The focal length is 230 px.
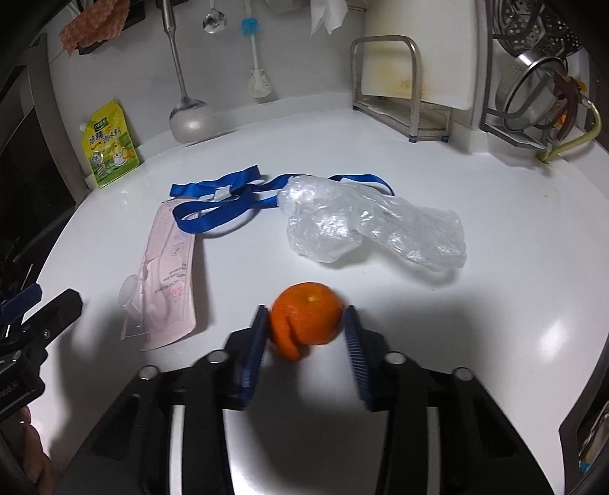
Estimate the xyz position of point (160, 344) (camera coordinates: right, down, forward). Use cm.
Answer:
(-9.6, 5.6, 12.7)

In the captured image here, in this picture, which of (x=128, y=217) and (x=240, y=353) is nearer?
(x=240, y=353)

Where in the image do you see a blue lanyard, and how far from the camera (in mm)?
(221, 202), 202 mm

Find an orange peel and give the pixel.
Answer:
(306, 319)

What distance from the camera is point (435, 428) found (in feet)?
0.26

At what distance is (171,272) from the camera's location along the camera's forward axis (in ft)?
0.53

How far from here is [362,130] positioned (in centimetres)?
33.3

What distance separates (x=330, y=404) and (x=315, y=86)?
20.64 inches

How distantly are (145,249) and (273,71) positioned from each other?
40.8 cm

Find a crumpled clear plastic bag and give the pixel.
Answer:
[365,225]

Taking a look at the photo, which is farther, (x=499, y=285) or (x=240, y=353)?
(x=499, y=285)

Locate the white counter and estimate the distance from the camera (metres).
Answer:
(419, 160), 0.253 metres

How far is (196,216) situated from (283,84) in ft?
1.21

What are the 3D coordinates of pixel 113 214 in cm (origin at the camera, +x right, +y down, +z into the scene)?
(-29.1, -6.9, 26.0)

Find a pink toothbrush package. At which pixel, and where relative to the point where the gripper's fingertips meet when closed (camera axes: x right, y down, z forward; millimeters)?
(168, 270), offset (-110, -28, 33)

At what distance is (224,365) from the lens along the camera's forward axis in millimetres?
72

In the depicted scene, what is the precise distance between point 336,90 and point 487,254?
45.2 cm

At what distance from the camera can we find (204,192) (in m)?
0.23

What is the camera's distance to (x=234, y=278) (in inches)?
6.21

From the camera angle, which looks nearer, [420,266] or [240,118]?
[420,266]

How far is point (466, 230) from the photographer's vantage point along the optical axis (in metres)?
0.17

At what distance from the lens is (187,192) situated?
0.23 meters
